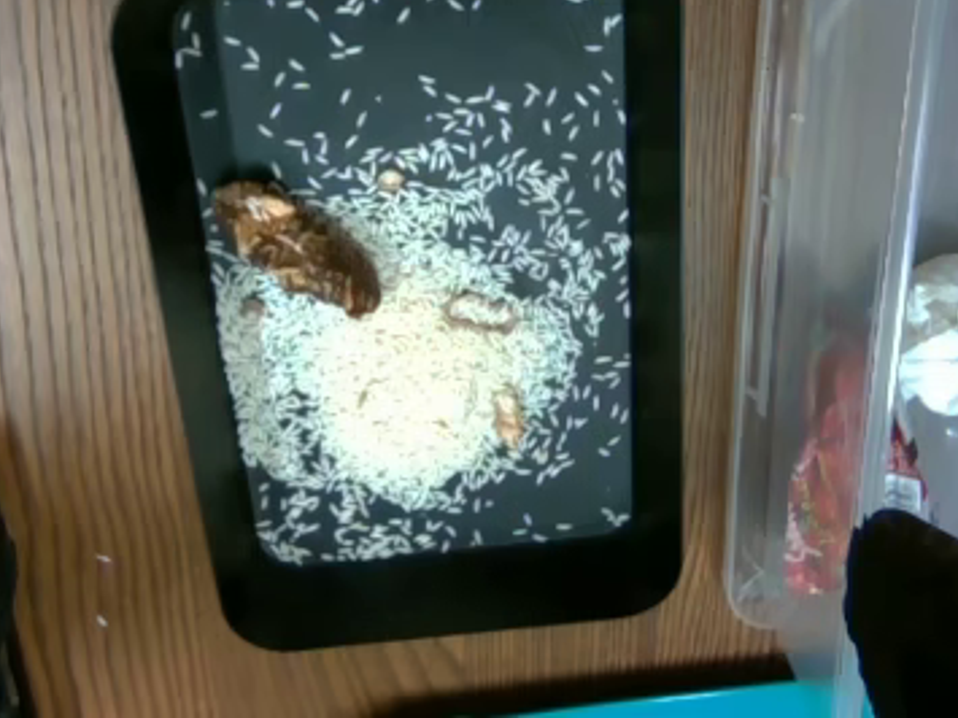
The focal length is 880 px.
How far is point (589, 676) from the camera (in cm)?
41.6
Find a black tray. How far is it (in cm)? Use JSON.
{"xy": [603, 570], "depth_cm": 39.5}
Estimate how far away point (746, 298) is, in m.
0.361
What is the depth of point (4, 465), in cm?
37.1
